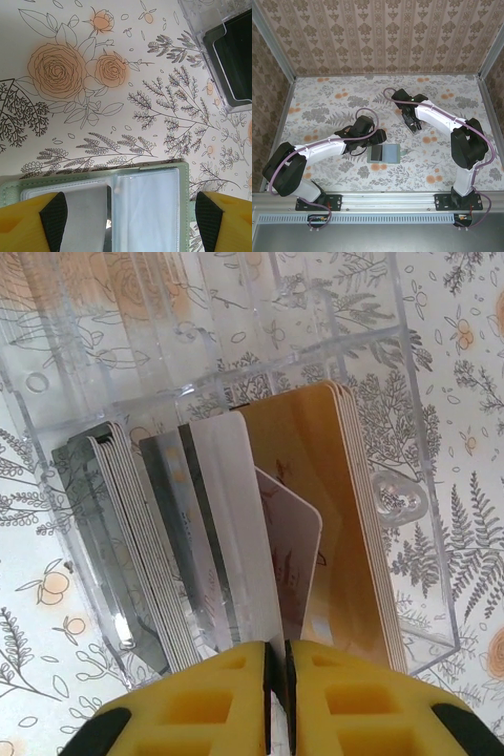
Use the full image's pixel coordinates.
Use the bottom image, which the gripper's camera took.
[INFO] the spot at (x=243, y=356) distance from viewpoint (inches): 7.5
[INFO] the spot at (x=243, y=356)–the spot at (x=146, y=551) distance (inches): 4.5
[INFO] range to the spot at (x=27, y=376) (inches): 6.3
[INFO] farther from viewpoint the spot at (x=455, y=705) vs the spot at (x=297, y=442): spot at (x=297, y=442)
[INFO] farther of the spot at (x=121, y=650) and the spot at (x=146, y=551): spot at (x=121, y=650)
